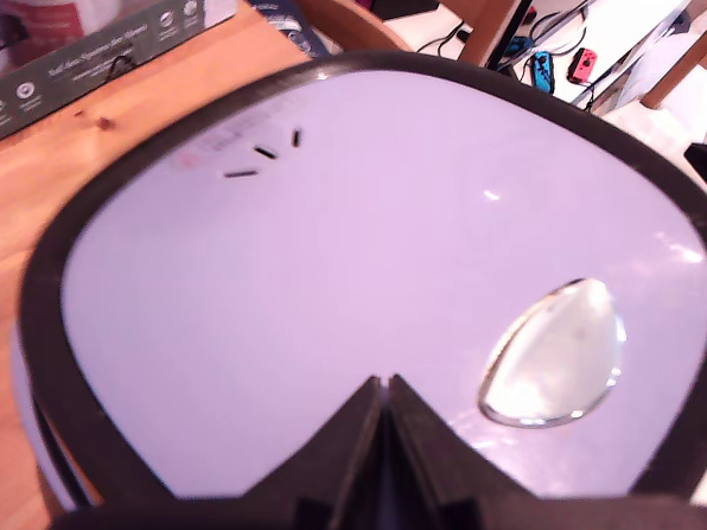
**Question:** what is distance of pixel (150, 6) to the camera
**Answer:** ~0.455 m

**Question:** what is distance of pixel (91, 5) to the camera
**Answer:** ~0.410 m

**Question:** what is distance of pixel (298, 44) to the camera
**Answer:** ~0.662 m

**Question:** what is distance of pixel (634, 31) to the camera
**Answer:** ~1.379 m

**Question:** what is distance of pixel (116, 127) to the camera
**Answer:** ~0.453 m

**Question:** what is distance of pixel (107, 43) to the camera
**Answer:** ~0.444 m

